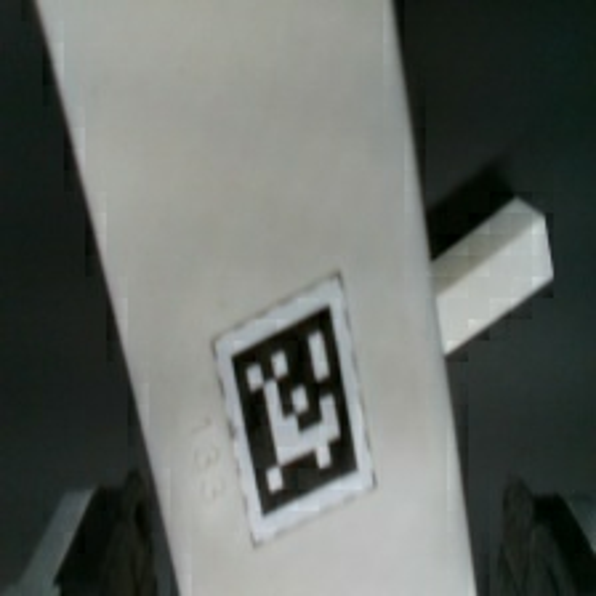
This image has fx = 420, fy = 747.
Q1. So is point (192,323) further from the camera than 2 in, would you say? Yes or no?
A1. yes

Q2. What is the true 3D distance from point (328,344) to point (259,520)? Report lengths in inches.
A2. approximately 1 in

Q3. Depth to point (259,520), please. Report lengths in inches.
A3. approximately 3 in

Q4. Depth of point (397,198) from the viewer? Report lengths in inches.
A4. approximately 3 in

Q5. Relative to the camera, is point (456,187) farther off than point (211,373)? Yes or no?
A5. yes

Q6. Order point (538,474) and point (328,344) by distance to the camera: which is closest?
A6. point (328,344)

